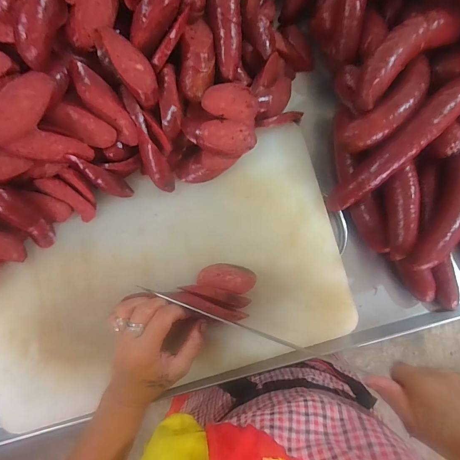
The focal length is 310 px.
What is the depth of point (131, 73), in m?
0.332
